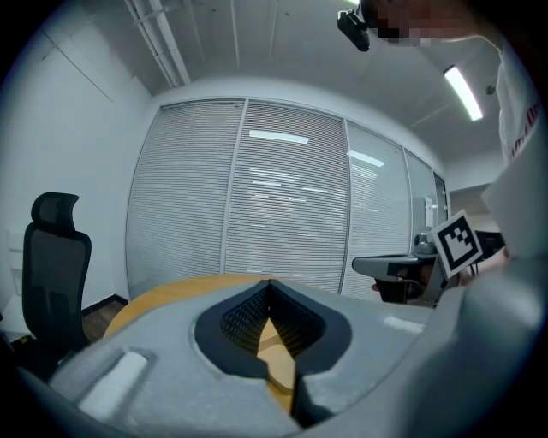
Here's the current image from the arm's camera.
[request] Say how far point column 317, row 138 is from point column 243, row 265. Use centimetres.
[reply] The distance is about 138.5 cm.
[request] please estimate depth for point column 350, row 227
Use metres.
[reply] 1.121 m, roughly.
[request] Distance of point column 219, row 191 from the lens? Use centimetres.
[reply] Point column 219, row 191 sits about 101.7 cm away.
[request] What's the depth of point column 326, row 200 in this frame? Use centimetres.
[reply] 111.6 cm or so.
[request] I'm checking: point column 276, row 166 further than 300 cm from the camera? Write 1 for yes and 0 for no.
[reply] 0
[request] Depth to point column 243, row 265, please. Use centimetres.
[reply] Close to 100.5 cm.
